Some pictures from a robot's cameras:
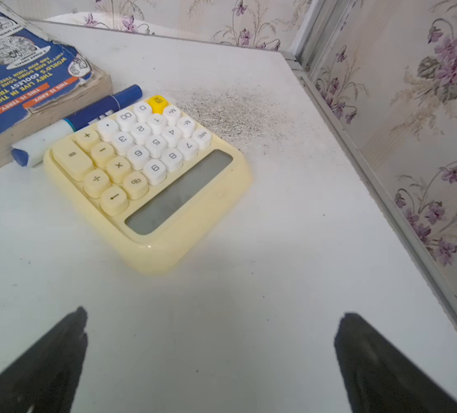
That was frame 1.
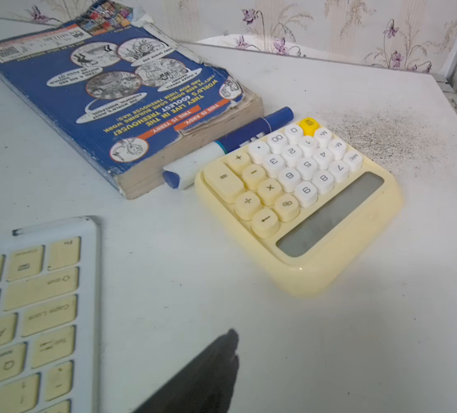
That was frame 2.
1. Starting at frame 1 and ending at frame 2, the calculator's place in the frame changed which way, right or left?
right
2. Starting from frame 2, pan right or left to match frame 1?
right
